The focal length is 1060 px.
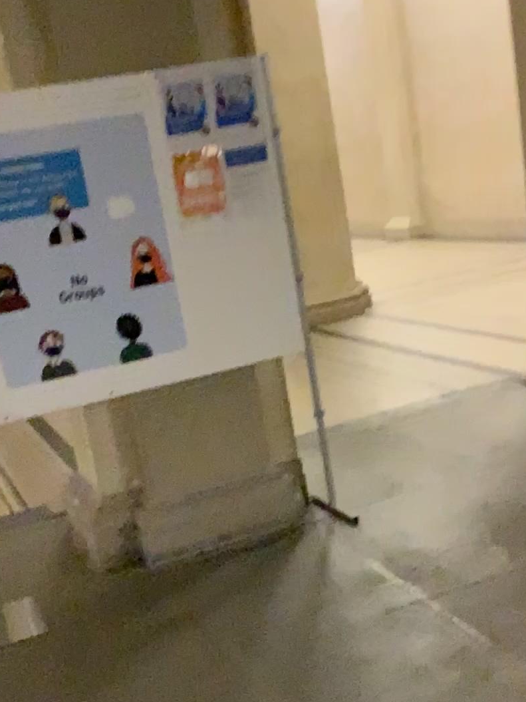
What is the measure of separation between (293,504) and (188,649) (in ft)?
3.90

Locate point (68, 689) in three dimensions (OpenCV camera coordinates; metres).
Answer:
(-0.63, 1.10, 3.39)

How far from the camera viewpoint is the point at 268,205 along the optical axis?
4.40m

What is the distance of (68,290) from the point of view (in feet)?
13.5

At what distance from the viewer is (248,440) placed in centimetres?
455

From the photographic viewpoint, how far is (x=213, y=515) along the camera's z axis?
4478 mm

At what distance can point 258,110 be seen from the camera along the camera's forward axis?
14.3 feet

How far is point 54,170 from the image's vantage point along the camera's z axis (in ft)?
13.2

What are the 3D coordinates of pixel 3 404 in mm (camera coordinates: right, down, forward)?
(-990, 208, 4037)

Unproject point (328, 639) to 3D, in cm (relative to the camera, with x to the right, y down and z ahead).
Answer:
(22, 95, 345)

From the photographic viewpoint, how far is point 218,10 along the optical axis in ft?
14.5

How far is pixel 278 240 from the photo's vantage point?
445 cm

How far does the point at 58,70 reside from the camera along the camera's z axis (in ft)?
13.4

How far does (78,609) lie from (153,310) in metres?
1.22
